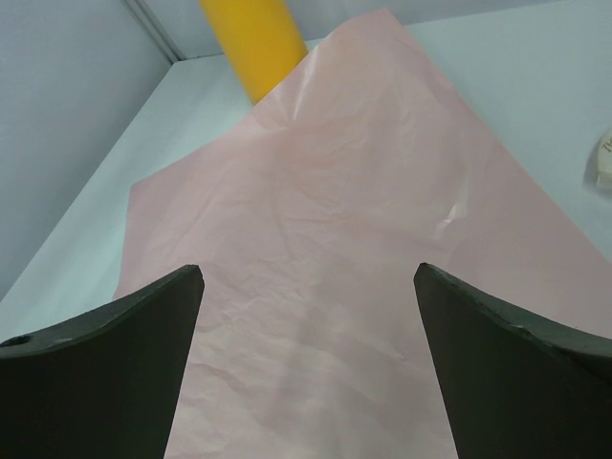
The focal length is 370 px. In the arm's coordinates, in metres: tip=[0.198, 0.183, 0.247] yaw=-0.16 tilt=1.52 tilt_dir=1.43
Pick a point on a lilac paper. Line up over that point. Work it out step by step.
Lilac paper: pixel (361, 174)
Going straight down, the gripper lands at: (412, 390)
Offset right in the picture ≈ -0.021 m
Offset up in the picture ≈ 0.257 m
Picture right, in the arm's axes = (cos(yaw), sin(yaw)) = (cos(-0.16), sin(-0.16)) = (0.987, -0.159)
Picture up, in the arm's axes = (-sin(yaw), cos(yaw)) = (0.159, 0.987)
Move = offset right × picture right + offset up × picture up = -0.021 × (0.987, -0.159) + 0.257 × (0.159, 0.987) = (0.020, 0.257) m
Target = tip + move = (0.198, 0.183) + (0.020, 0.257) = (0.218, 0.440) m
Length of the move = √(0.020² + 0.257²) = 0.258 m
Lined up before moving (within 0.02 m)? 0.258 ≥ 0.02, so no
